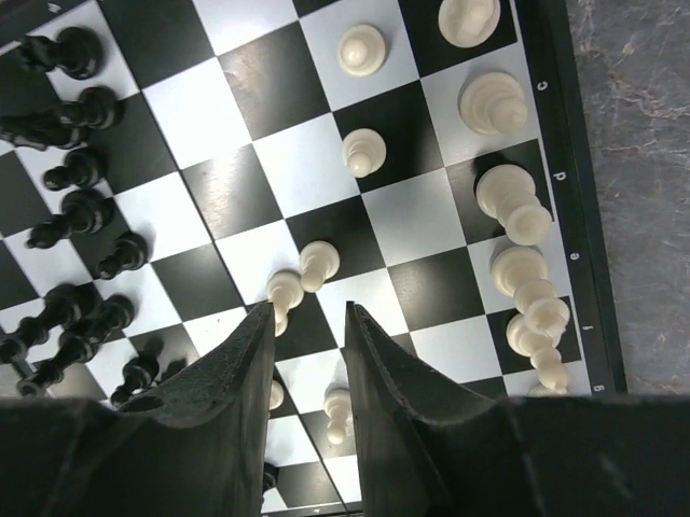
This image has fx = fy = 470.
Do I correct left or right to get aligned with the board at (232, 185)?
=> left
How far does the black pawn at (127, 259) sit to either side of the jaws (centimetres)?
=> left: 7.5
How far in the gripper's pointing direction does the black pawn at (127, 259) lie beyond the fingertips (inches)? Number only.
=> 1.6
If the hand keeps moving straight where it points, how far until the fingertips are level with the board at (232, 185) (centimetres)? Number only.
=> 5.6
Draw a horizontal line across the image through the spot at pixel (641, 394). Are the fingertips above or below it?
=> above
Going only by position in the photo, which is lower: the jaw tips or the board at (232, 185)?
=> the jaw tips
